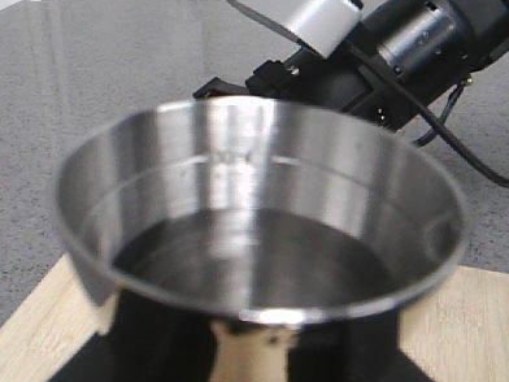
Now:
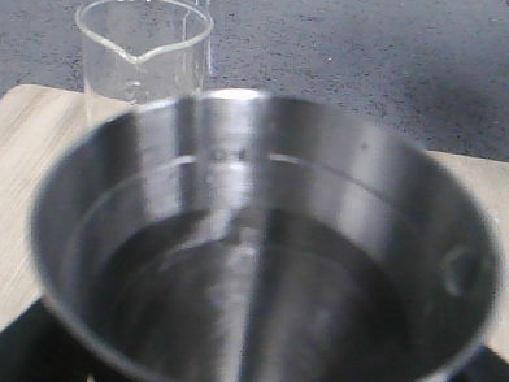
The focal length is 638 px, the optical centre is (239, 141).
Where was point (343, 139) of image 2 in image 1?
moved
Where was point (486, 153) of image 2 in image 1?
[493, 261]
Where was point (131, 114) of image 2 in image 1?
moved
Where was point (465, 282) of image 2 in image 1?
on the gripper
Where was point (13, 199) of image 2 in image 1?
hidden
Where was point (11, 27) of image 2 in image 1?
hidden
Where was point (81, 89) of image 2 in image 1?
hidden
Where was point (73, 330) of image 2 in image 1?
on the gripper
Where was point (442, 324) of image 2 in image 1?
on the gripper
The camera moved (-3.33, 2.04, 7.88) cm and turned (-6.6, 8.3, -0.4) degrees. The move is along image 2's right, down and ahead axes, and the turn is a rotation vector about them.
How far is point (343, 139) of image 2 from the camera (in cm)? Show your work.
Match in image 1: it moved, so can't triangulate
Depth ~ 12.2 cm
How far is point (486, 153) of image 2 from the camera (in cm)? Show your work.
Match in image 1: (493, 261)
Lens distortion: small
Without the rotation = (493, 261) rotated by (6.6, -8.3, 0.4) degrees = (388, 184)
Parallax in x = 388 - 486 = -98 px
Pixels from centre = 388 - 239 = 149 px
Depth = (focal length * move right - pixels from centre * move ahead) / parallax = (638 * (-3.33) - 149 * 7.88) / (-98) = (-2124.54 - 1174.12) / (-98) = -3298.66 / (-98) = 33.7 cm
